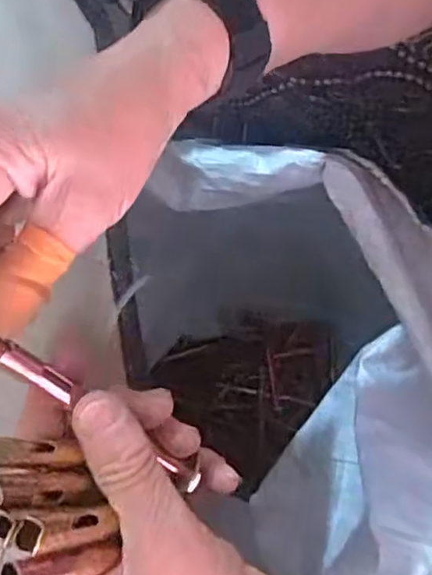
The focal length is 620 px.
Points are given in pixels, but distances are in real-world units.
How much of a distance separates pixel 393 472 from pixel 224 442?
344mm

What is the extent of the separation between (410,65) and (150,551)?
28.2 centimetres

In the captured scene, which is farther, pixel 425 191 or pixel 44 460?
pixel 425 191

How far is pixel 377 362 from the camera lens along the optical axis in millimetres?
419

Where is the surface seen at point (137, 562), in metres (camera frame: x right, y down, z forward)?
(-0.026, 0.084, 0.209)

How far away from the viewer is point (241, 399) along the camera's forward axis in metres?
0.712

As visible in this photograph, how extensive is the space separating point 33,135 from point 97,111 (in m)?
0.024

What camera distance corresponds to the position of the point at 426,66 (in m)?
0.351

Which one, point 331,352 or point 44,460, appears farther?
point 331,352

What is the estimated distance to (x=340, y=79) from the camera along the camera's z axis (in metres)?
0.358

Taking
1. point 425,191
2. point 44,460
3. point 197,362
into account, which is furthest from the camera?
point 197,362

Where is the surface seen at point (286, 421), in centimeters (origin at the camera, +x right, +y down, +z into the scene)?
(7.1, 13.6, 70.7)

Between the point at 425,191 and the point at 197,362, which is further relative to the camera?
the point at 197,362

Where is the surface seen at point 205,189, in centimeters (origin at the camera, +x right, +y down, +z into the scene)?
(-0.8, -6.7, 41.6)

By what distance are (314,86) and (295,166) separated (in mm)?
48

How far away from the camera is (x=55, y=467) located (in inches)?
8.63

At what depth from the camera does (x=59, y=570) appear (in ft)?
0.656

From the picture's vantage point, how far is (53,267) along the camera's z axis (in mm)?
209

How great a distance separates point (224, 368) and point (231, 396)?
0.102 ft

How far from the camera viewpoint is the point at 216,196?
41.6 centimetres

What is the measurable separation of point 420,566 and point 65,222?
23.6cm

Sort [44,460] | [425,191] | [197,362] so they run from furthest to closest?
[197,362], [425,191], [44,460]

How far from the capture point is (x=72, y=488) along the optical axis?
0.220 metres
